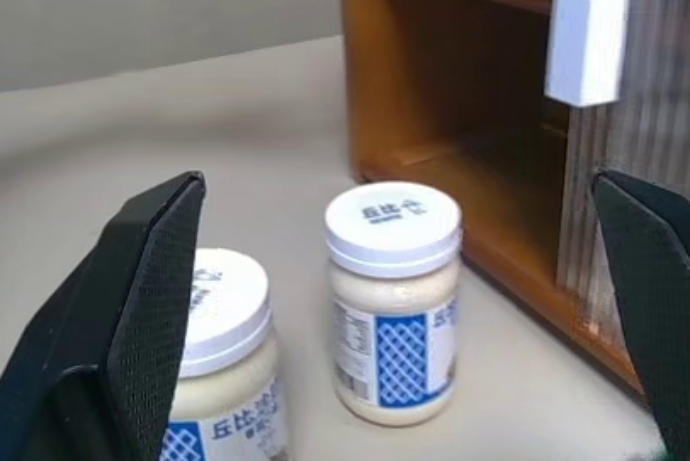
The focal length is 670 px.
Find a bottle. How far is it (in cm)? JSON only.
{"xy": [393, 232], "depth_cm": 25.9}
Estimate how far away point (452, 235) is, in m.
0.259
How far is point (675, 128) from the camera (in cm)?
23.8
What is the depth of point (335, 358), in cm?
29.1
